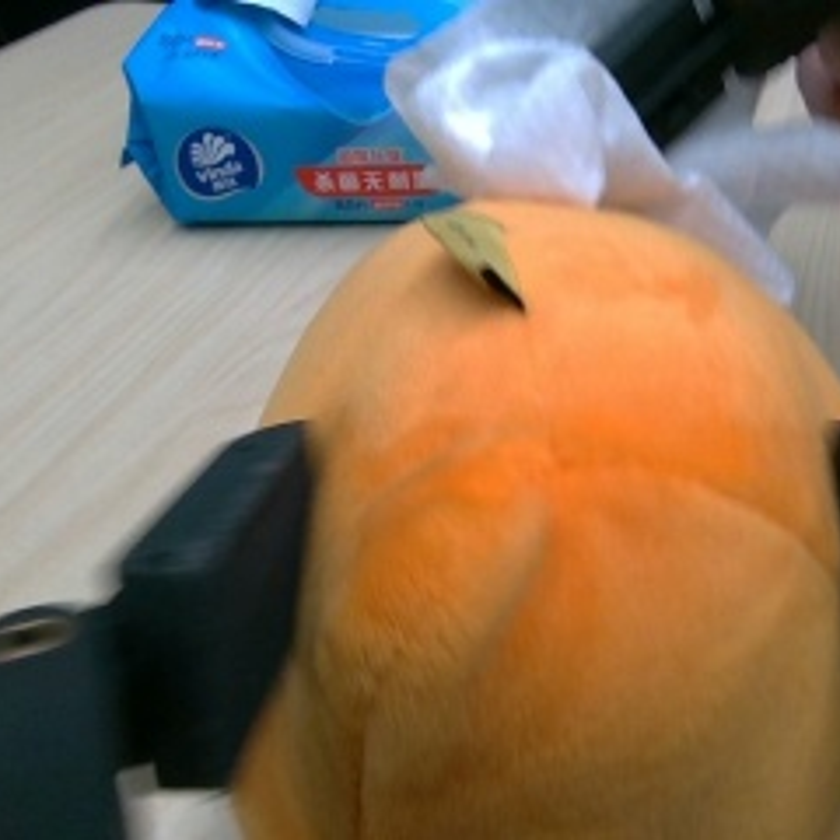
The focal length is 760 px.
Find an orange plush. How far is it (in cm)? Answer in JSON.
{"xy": [579, 670], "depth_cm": 7.3}
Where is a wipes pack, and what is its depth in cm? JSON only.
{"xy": [271, 141], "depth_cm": 28.9}
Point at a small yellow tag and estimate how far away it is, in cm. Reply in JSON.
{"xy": [467, 232], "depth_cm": 9.2}
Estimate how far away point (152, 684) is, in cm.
6.5
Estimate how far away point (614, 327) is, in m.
0.086
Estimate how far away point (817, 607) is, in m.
0.081
